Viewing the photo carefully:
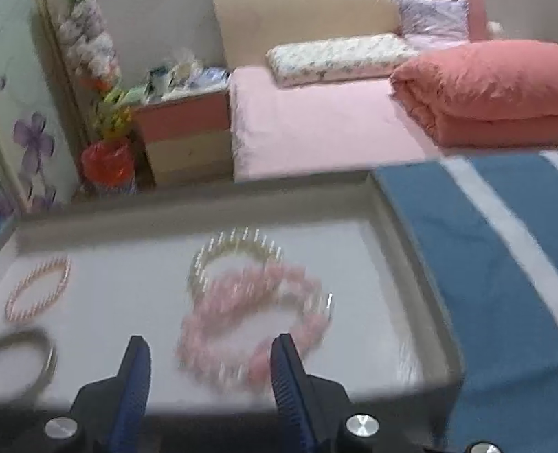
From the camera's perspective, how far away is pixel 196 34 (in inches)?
78.75

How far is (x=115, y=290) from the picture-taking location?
283 millimetres

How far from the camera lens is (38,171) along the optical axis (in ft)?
5.395

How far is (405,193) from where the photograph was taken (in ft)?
1.160

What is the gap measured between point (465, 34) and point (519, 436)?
2.233 m

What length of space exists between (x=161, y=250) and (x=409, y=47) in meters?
1.799

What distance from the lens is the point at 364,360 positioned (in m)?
0.213

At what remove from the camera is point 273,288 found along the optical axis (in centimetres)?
26.6

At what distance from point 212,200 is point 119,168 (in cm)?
172.6

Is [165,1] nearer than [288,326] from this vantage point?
No

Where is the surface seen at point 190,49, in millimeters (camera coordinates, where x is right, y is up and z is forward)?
(-436, 932, 2033)

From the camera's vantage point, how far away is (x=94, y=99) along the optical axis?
1.974 meters

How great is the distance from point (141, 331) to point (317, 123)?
1.193 meters

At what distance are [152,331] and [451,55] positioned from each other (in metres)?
1.241

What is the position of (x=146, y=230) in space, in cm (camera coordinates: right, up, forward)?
(-10.8, -0.3, 33.5)

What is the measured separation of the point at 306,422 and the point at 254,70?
209.5cm

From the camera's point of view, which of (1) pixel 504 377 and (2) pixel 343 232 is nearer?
(1) pixel 504 377

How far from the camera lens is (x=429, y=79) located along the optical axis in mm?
1137

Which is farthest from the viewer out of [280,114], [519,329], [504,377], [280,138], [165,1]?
[165,1]

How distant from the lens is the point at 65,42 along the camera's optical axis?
5.744ft

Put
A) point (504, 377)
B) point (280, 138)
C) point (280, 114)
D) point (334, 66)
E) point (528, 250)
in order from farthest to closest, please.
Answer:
1. point (334, 66)
2. point (280, 114)
3. point (280, 138)
4. point (528, 250)
5. point (504, 377)

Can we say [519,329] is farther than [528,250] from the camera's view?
No

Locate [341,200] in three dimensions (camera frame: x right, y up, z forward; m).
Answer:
(0.050, 0.021, 0.331)
